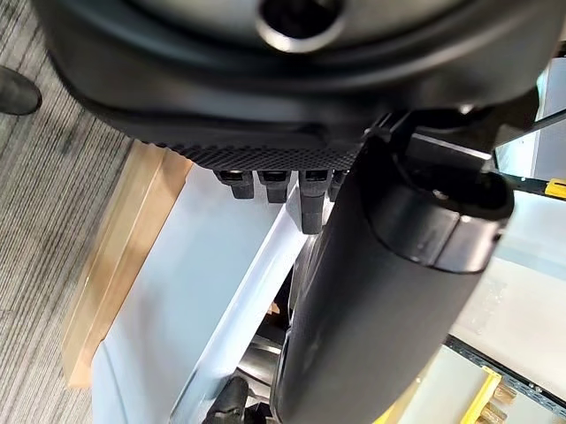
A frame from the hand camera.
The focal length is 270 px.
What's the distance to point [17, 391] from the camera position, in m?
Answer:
~0.534 m
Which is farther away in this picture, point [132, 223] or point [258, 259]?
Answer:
Point [132, 223]
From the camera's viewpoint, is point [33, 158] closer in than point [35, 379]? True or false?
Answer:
True
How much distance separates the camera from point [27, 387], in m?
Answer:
~0.545 m
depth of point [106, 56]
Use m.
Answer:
~0.042 m
